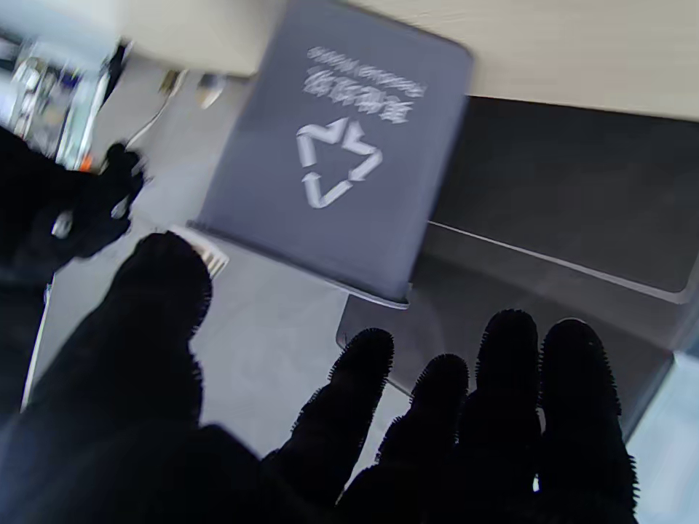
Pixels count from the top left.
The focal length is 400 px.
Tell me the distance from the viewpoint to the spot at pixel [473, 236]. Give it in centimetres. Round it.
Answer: Depth: 50 centimetres.
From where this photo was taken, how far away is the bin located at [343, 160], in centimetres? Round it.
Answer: That's 37 centimetres.
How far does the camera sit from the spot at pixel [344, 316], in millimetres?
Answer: That's 583 millimetres.
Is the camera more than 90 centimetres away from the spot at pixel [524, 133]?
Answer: no
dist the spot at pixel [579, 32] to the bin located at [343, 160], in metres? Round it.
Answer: It's about 0.21 metres.
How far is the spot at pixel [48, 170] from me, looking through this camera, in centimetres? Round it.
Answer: About 26 centimetres from the camera.
